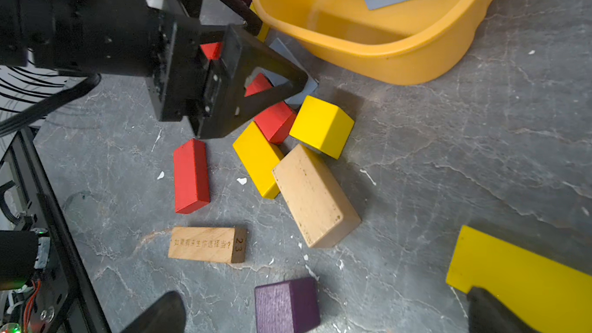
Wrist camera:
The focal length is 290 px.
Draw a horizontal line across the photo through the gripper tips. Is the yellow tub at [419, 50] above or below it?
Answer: The yellow tub at [419, 50] appears above the gripper tips in the photo.
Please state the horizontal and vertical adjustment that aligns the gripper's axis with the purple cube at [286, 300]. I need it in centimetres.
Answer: Move 2.4 cm to the left and 7.1 cm down.
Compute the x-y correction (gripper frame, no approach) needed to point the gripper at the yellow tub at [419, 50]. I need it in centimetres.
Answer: Aligning the claw with the yellow tub at [419, 50] in the end effector's frame takes 4.8 cm to the right and 5.8 cm up.
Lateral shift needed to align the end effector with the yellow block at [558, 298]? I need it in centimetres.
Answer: 10.4 cm to the right, more or less.
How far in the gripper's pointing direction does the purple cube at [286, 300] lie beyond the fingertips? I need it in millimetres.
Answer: The purple cube at [286, 300] is 52 mm ahead.
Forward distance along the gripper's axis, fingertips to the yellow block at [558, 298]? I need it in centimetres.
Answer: 2.5 cm.
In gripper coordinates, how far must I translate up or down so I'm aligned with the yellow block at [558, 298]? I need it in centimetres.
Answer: It's 3.1 cm down.
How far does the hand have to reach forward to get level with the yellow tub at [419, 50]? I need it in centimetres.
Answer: About 9.2 cm.
